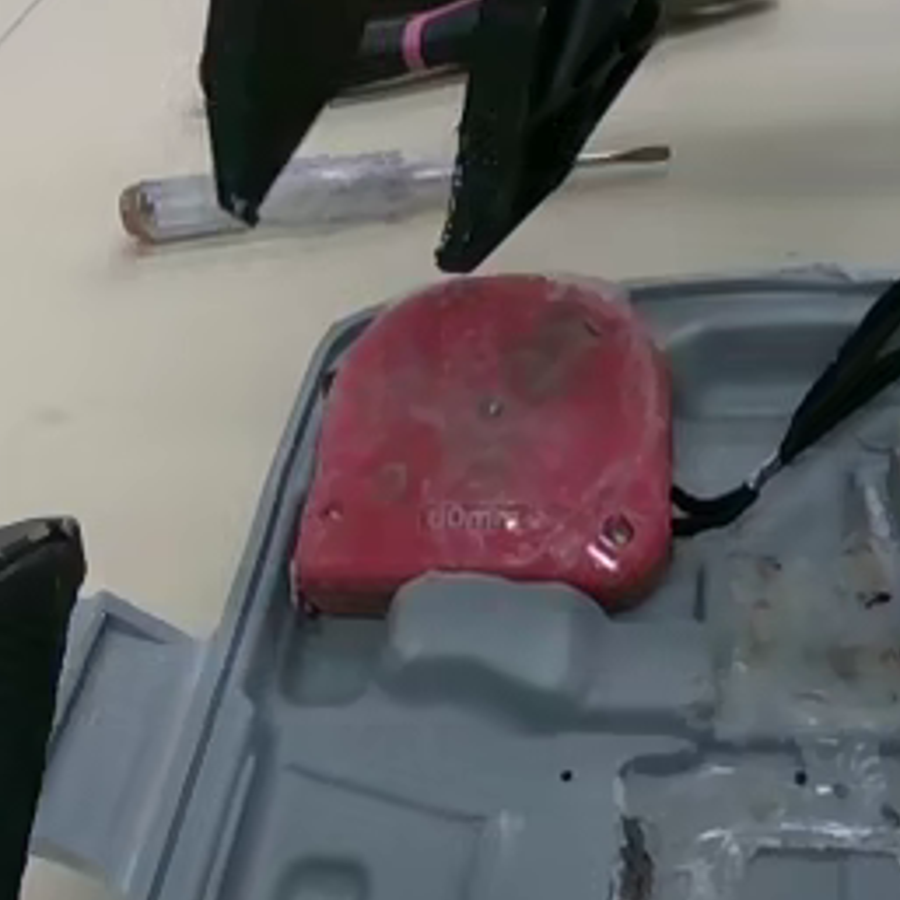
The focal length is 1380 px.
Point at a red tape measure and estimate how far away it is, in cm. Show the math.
Pixel: (492, 439)
Edges: (316, 442), (670, 442)
Size in the image = 670 - 316 = 354 px
True size: about 5.9 cm
Depth = focal length * true size / size in the image = 1380 * 5.9 / 354 = 23.0 cm
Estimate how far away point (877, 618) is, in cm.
20.3
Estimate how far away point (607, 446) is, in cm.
21.7
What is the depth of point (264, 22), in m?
0.18
